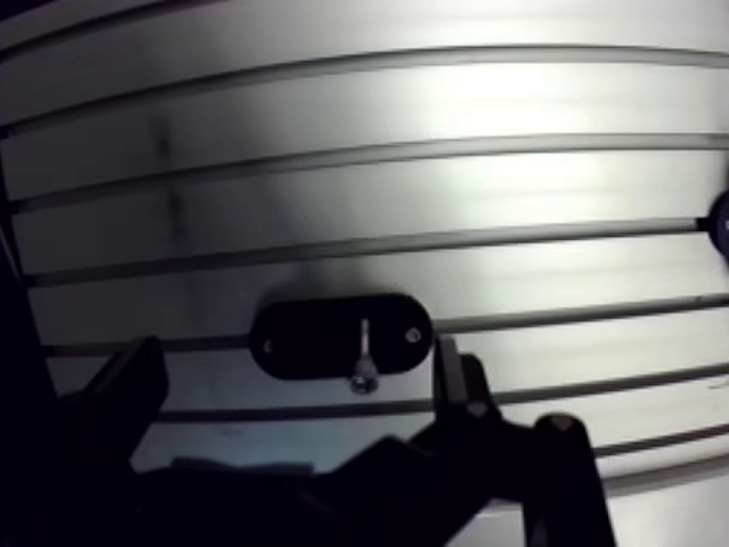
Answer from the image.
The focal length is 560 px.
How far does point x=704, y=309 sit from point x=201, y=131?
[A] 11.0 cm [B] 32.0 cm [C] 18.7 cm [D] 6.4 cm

B

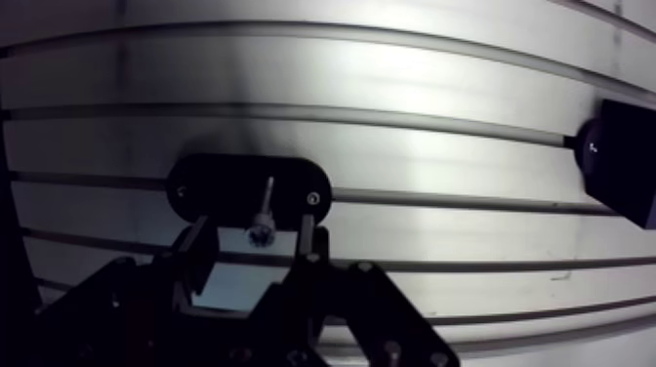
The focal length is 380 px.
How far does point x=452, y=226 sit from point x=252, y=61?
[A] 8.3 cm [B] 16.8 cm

B

